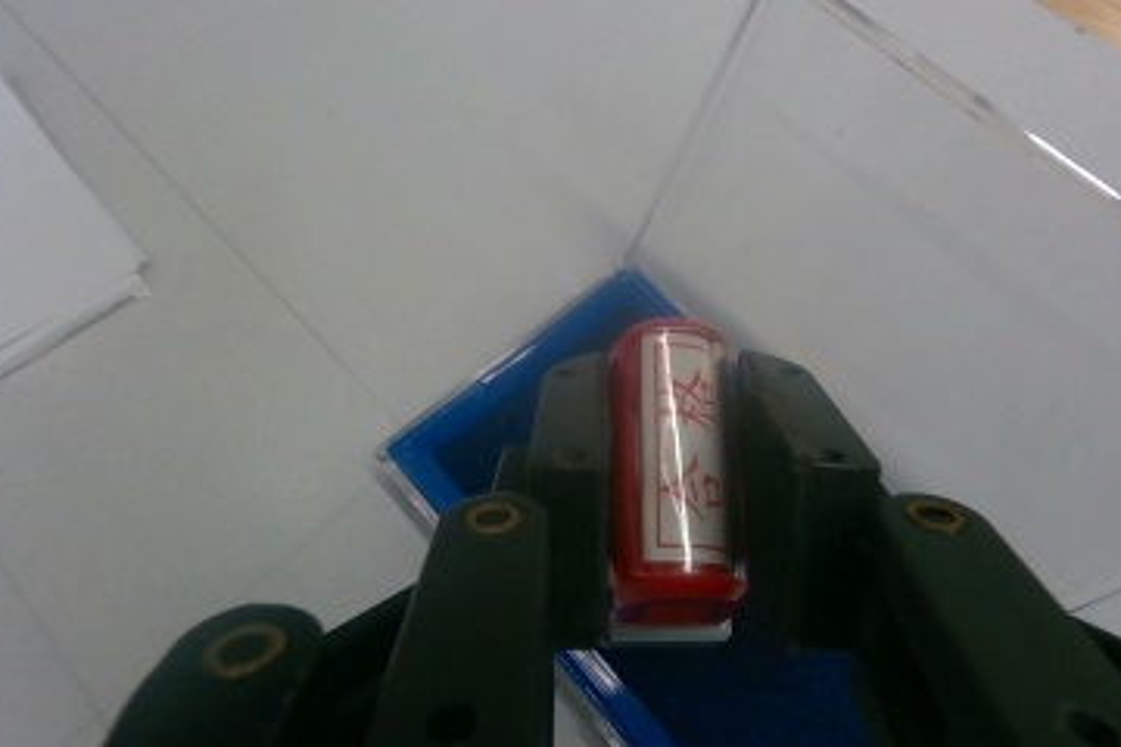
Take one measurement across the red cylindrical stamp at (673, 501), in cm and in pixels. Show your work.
Actual size ≈ 4.6 cm
Opposite edges: (663, 319), (680, 623)
Size in pixels = √((680 − 663)² + (623 − 319)²) = 304 px
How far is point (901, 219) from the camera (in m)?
0.224
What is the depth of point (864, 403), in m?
0.196
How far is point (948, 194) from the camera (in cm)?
23.0
